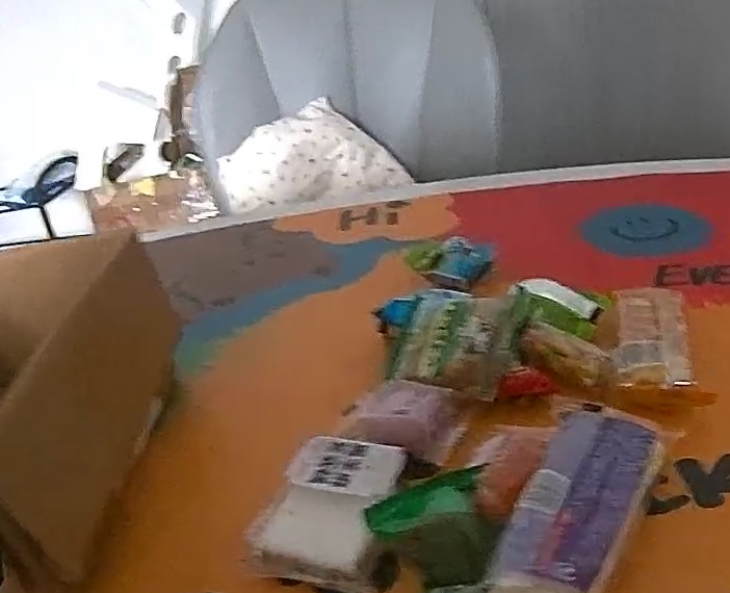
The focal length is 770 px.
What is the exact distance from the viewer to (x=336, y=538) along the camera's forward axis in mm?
306

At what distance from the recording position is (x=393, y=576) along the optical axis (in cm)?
30.8

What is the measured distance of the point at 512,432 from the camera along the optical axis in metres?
0.351

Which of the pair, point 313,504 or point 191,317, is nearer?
point 313,504

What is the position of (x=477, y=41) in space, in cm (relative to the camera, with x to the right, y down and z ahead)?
(15.3, -37.5, 108.5)

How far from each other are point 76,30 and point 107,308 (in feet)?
6.648

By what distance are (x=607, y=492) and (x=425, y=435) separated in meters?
0.094

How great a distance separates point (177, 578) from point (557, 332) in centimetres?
22.9

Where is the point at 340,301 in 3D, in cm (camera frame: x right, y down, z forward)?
(-1.7, 0.3, 53.0)

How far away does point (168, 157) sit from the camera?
202.9 centimetres

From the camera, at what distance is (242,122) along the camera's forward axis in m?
1.190

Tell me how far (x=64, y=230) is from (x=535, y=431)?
6.851ft

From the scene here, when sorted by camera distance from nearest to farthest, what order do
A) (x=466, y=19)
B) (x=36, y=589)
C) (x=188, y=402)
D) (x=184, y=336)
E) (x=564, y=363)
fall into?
(x=36, y=589), (x=564, y=363), (x=188, y=402), (x=184, y=336), (x=466, y=19)

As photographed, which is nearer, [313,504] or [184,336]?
[313,504]

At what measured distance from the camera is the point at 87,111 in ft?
7.277

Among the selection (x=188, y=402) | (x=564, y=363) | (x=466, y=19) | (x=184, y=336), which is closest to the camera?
(x=564, y=363)

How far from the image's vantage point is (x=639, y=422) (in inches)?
12.79

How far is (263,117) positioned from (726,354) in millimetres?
944

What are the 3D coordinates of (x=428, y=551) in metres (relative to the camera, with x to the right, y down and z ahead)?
(0.023, 0.095, 0.280)

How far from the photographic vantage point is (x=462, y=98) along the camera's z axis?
1119 mm

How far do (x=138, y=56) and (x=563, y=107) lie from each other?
1.205 metres

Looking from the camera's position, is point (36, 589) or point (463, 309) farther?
point (463, 309)

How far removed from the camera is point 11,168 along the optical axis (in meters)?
2.345
